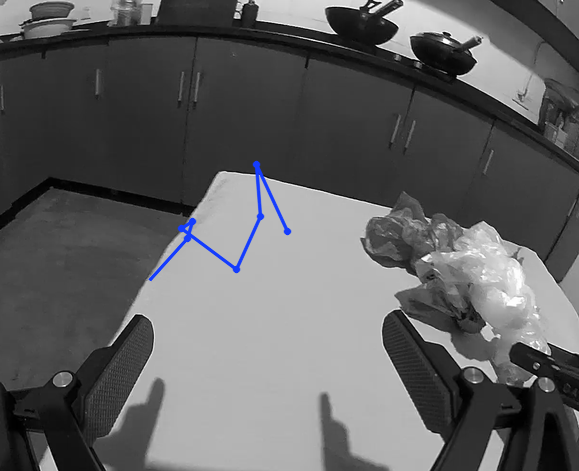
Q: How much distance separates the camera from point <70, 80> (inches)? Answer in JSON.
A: {"estimate_in": 33.4}
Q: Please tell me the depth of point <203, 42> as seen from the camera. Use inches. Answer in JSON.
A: {"estimate_in": 32.0}
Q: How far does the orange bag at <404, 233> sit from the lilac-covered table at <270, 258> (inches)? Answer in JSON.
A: {"estimate_in": 5.7}
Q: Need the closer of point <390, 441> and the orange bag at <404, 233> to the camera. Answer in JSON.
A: {"estimate": "point <390, 441>"}
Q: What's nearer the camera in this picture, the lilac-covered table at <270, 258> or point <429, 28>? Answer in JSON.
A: {"estimate": "lilac-covered table at <270, 258>"}
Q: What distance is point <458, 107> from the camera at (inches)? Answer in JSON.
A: {"estimate_in": 34.9}
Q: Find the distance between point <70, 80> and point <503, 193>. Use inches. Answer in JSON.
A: {"estimate_in": 76.3}
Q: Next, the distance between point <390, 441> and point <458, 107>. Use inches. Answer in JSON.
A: {"estimate_in": 43.5}
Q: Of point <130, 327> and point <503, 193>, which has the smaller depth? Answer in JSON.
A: {"estimate": "point <130, 327>"}
